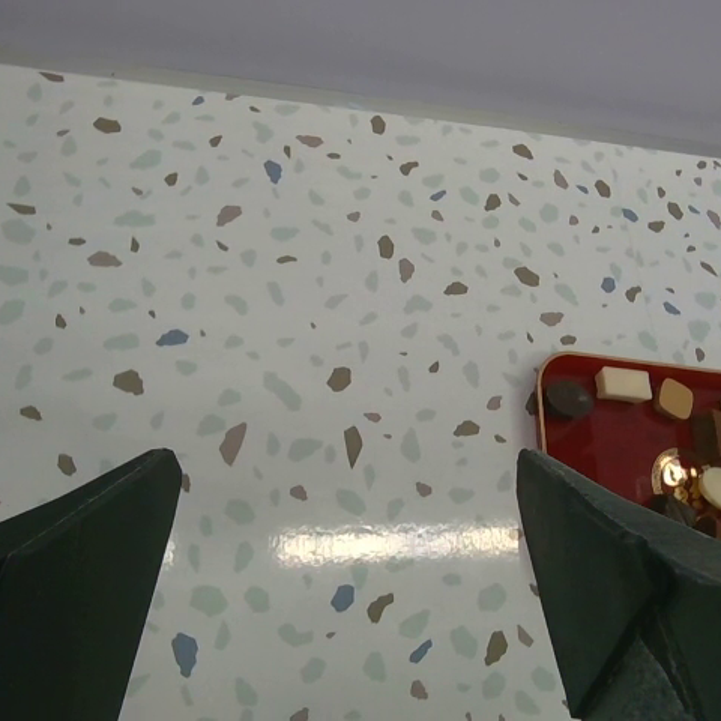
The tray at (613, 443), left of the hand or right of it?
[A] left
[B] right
B
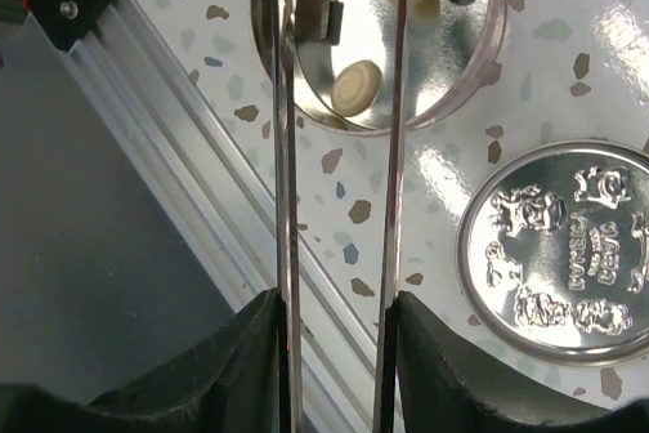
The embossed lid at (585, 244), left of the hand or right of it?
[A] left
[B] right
B
